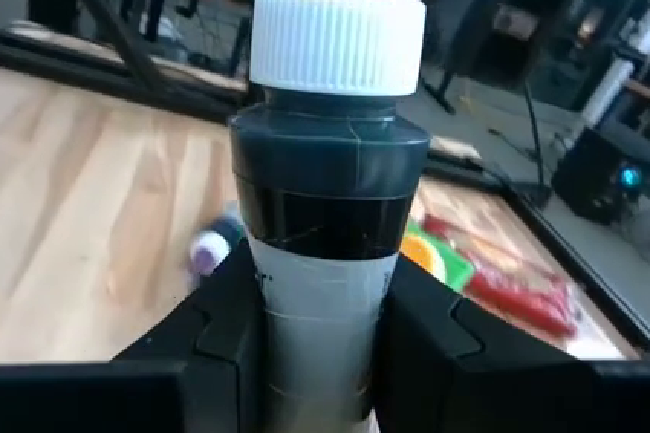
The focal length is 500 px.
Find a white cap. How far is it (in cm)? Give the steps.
Position in the image: (337, 45)
Endpoints: (253, 37), (421, 47)
Size in the image = sqrt((421 - 253)**2 + (47 - 37)**2) = 168 px
Actual size ~ 2.7 cm
Distance from the camera = focal length * actual size / size in the image = 500 * 2.7 / 168 = 8.0 cm
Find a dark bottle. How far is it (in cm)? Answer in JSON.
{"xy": [329, 153], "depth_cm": 7.3}
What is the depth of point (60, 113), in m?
0.524
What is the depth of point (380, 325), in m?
0.081
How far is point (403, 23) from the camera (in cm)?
7.5
